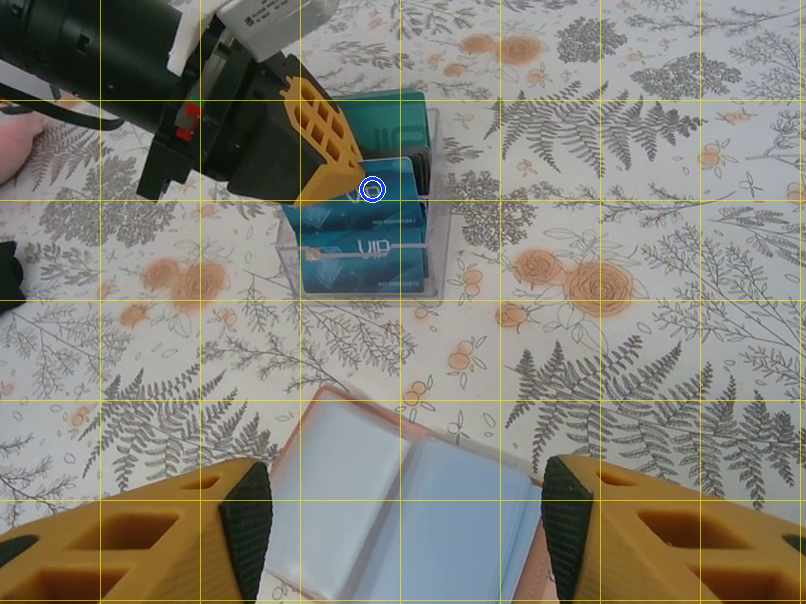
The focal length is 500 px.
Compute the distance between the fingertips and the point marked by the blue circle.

22.6 centimetres

